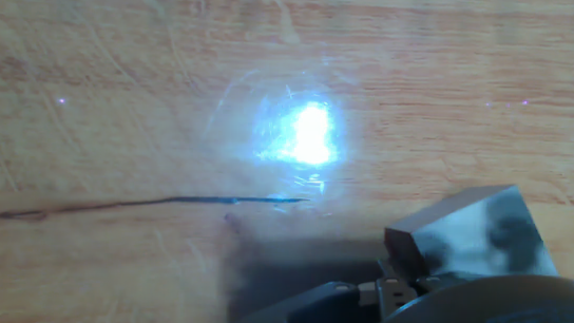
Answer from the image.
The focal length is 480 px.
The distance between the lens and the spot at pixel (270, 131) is 24.5 cm.
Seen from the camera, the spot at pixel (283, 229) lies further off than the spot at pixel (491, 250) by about 6.8 cm.
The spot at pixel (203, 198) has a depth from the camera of 24.2 cm.
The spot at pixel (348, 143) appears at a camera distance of 24.5 cm.
